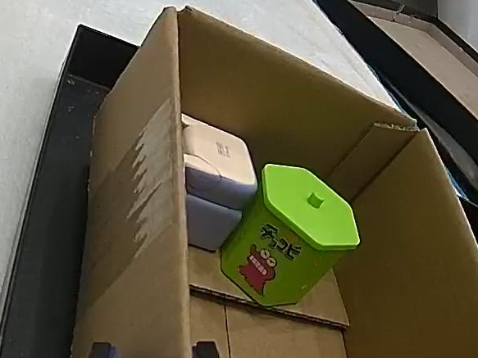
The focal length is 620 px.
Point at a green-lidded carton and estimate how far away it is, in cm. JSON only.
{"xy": [296, 229], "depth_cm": 26.5}
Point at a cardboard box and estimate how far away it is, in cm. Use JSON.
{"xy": [406, 314], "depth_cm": 27.0}
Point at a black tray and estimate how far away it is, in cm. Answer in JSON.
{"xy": [37, 314], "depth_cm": 23.1}
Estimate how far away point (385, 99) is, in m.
0.559
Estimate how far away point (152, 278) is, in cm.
16.9
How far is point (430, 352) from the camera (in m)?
0.244
